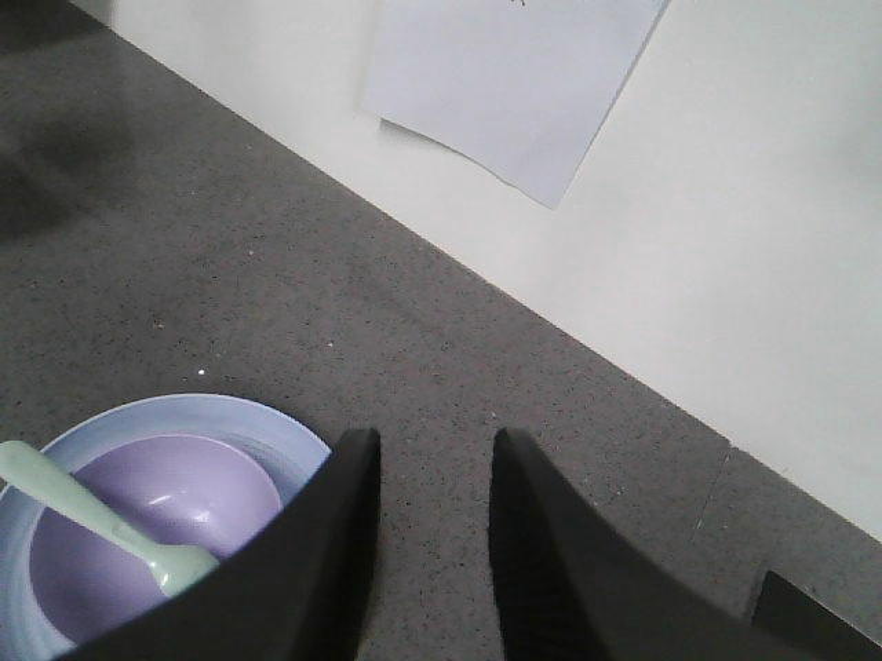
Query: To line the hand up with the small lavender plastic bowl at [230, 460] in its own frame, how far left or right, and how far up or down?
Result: Shift 14.1cm to the left and 19.0cm down.
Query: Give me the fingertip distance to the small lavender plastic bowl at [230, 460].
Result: Distance is 38.0cm.
